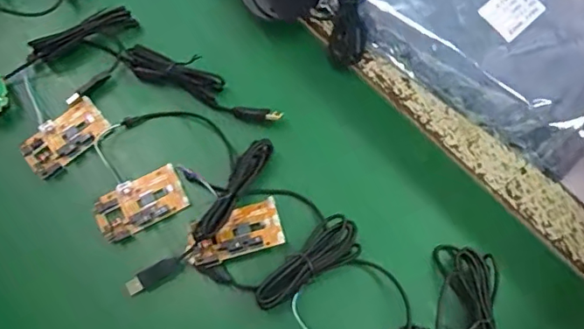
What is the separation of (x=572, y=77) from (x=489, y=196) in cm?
12.7

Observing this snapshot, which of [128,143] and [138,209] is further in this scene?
[128,143]

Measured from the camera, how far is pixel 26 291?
1.700 ft

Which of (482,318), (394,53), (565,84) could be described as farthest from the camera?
(394,53)

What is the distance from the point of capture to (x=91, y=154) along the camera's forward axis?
50.5cm

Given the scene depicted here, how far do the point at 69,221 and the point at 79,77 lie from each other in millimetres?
151

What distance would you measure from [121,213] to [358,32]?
0.907 feet

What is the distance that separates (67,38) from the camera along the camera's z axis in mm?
519

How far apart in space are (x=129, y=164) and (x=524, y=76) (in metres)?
0.382

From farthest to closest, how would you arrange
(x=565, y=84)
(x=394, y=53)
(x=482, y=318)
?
(x=394, y=53)
(x=565, y=84)
(x=482, y=318)

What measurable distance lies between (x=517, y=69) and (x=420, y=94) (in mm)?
87

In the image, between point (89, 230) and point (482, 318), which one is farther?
point (89, 230)

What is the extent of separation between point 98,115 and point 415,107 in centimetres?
30.4

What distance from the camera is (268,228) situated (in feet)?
1.463

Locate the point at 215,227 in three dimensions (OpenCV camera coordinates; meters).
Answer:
(-0.064, 0.053, 0.433)

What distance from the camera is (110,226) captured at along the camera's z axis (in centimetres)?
45.9

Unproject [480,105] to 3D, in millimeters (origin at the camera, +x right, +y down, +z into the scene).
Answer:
(173, -54, 475)

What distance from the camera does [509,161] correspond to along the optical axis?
0.466 m

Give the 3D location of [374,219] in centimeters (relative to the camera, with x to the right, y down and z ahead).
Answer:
(8.3, 5.5, 51.8)

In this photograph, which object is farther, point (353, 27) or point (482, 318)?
point (353, 27)

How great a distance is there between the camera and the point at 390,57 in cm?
50.6

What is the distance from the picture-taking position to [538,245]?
17.96 inches

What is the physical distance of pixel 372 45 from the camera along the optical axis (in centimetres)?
50.9
